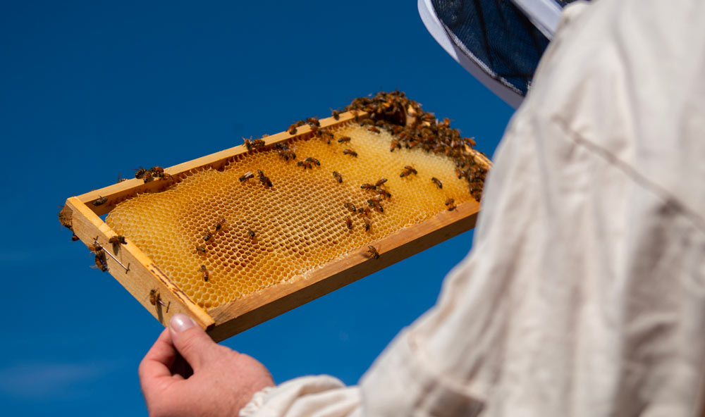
> In the actual world, the surface at <213, 273> is how far from the wooden bee frame at pixel <271, 295>, in metres?
0.060 metres
> what is distance of the wooden bee frame to the camera
(in metres)
0.811 metres
> How far off is the surface at <389, 153> from whoever took this picture, in metres?
1.039 metres
